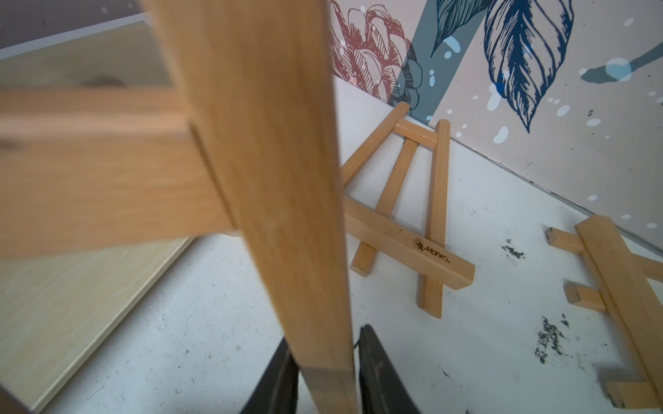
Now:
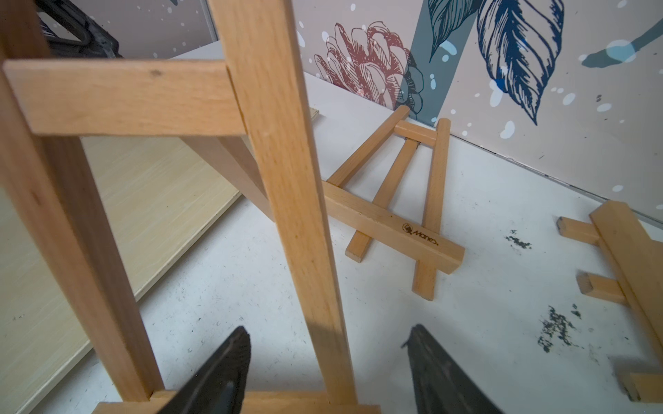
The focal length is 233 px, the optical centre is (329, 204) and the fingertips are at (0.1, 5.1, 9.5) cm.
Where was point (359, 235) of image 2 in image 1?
[364, 246]
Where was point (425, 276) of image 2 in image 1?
[432, 292]
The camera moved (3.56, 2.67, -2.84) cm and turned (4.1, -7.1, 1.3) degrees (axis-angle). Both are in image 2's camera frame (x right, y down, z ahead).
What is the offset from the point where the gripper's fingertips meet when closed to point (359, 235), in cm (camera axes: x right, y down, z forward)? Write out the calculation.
Same point in image 1: (364, 246)
Lens distortion: small
Corrected for the turn = (364, 246) rotated by (-4.1, 7.1, -1.3) degrees = (396, 264)
Shift in x = 396 - 359 = 37 px
Pixels from centre = 396 - 329 = 67 px
Depth = (focal length * move right - pixels from centre * move ahead) / shift = (233 * 3.56 - 67 * (-2.84)) / 37 = (829.48 - (-190.28)) / 37 = 1019.76 / 37 = 27.6 cm
Right of the camera ~ 3.6 cm
Down from the camera ~ 3.4 cm
Offset = (right, down, depth) - fingertips = (3.6, 3.4, 27.6) - (0.1, 5.1, 9.5) = (3.5, -1.7, 18.1) cm
Between the fingers? no
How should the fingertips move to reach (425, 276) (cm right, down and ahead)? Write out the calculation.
Same point in image 1: (432, 292)
Lens distortion: small
Corrected for the turn = (432, 292) rotated by (-4.1, 7.1, -1.3) degrees = (475, 316)
Shift in x = 475 - 425 = 50 px
Pixels from centre = 475 - 329 = 146 px
Depth = (focal length * move right - pixels from centre * move ahead) / shift = (233 * 3.56 - 146 * (-2.84)) / 50 = (829.48 - (-414.64)) / 50 = 1244.12 / 50 = 24.9 cm
Right of the camera ~ 10.2 cm
Down from the camera ~ 7.2 cm
Offset = (right, down, depth) - fingertips = (10.2, 7.2, 24.9) - (0.1, 5.1, 9.5) = (10.1, 2.1, 15.4) cm
Between the fingers? no
